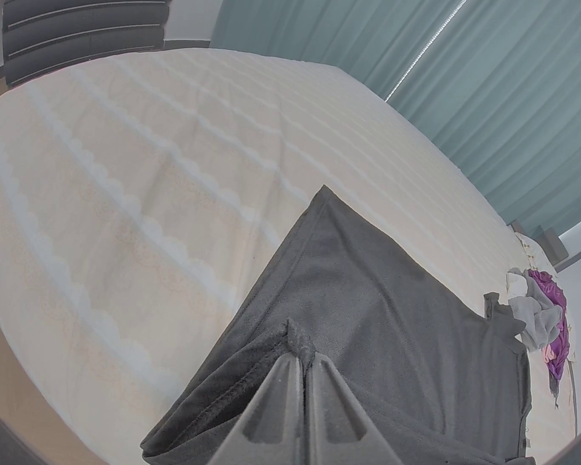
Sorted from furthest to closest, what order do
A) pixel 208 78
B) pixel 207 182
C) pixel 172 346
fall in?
pixel 208 78, pixel 207 182, pixel 172 346

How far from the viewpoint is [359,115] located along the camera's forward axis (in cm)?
60.1

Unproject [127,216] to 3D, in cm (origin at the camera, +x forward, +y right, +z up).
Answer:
(16.3, -13.8, 1.5)

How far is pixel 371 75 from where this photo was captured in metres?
1.26

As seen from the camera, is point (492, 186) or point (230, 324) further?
point (492, 186)

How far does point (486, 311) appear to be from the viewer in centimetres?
31.5

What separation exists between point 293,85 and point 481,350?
2.280 feet

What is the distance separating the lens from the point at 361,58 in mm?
1229

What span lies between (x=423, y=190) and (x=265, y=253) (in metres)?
0.46

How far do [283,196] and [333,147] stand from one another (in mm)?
186

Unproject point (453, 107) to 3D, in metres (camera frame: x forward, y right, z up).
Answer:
(1.097, 1.028, 0.822)

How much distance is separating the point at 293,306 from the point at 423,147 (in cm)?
93.1

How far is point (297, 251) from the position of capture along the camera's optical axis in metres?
0.21

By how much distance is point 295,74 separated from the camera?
603 mm

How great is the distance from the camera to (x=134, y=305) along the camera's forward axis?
13.3 centimetres

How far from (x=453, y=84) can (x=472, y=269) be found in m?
1.35

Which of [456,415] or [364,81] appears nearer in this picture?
[456,415]

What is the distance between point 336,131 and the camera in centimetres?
43.2

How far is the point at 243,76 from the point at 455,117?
55.87 inches

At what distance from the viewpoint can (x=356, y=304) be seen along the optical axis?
0.20m

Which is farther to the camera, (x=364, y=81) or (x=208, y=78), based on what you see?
(x=364, y=81)

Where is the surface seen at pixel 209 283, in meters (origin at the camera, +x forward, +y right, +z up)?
(0.166, -0.064, -0.040)

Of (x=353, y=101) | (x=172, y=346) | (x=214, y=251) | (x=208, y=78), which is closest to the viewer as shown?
(x=172, y=346)
